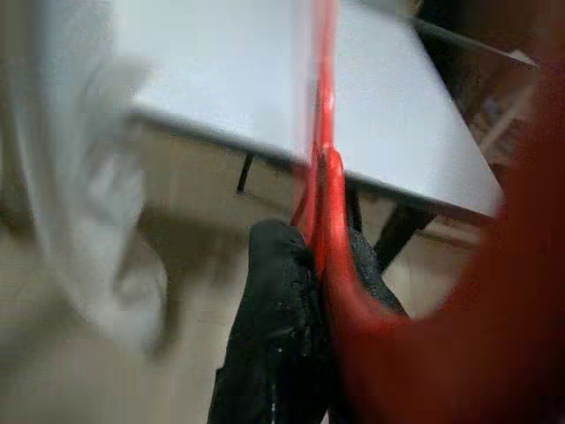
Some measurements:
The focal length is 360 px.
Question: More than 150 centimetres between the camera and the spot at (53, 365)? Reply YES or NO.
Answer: NO.

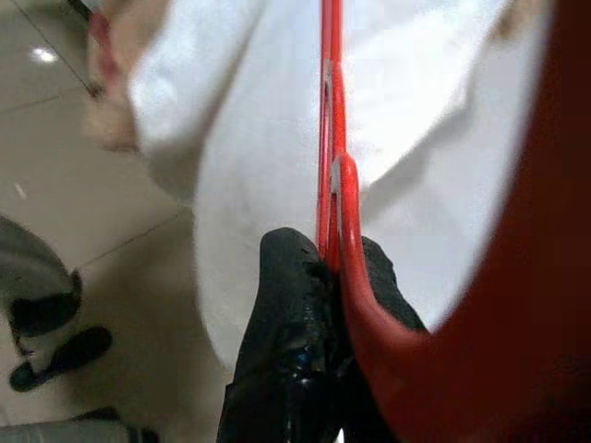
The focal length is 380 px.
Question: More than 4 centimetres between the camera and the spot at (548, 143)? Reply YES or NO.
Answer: YES.

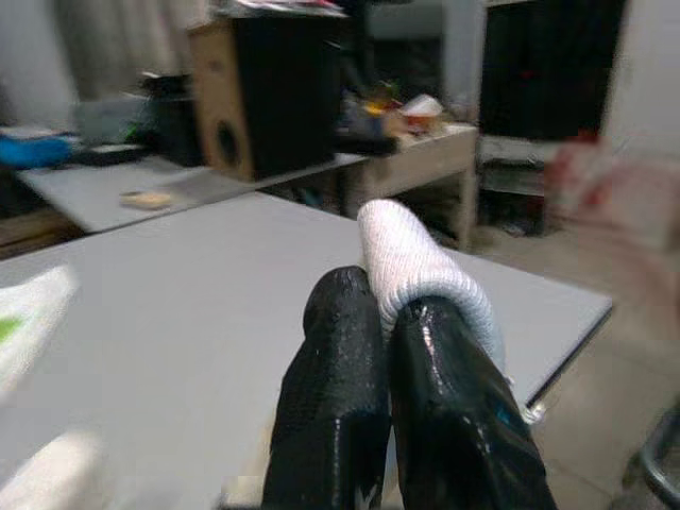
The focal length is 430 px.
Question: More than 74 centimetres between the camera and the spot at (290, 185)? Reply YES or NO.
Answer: YES.

